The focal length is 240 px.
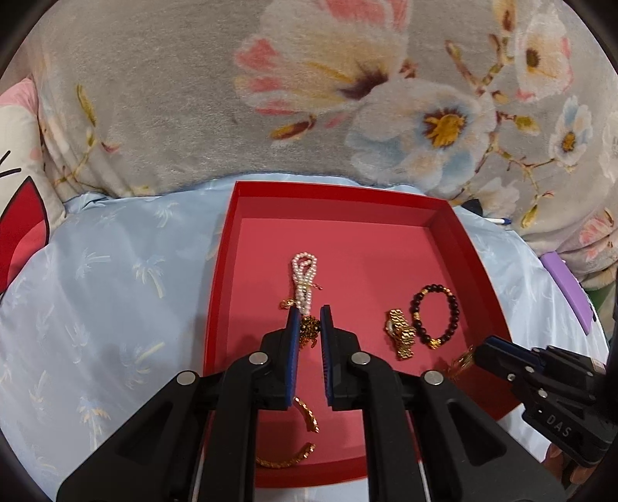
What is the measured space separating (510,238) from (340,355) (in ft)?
1.345

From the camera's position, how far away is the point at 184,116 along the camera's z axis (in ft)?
0.724

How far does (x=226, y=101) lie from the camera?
21.7cm

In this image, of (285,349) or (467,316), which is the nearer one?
(285,349)

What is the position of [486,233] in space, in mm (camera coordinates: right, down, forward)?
(287, -27, 306)

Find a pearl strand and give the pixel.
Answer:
(304,278)

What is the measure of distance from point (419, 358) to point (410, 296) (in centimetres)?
6.3

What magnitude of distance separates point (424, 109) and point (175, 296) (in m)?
0.341

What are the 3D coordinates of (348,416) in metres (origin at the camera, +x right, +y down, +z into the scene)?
(0.030, 0.123, 0.144)

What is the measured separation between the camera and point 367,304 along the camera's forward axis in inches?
8.14

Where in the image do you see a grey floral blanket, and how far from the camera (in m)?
(309, 97), 0.223 m

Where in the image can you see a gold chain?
[309, 328]

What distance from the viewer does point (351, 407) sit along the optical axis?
6.1 centimetres

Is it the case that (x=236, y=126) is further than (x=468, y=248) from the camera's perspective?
Yes

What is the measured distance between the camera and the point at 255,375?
65 millimetres

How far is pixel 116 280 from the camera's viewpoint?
0.588 ft

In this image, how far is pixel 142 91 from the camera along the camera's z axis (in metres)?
0.176

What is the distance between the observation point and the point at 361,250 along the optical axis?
24.5 cm

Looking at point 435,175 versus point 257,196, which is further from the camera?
point 435,175

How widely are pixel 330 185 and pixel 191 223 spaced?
0.531ft

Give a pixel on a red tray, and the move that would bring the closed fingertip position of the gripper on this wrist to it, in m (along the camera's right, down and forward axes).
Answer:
(228, 247), offset (-0.066, -0.037, 0.057)

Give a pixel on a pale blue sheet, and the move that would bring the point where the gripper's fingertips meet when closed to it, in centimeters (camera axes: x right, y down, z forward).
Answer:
(116, 290), offset (-18.8, 0.4, 4.3)
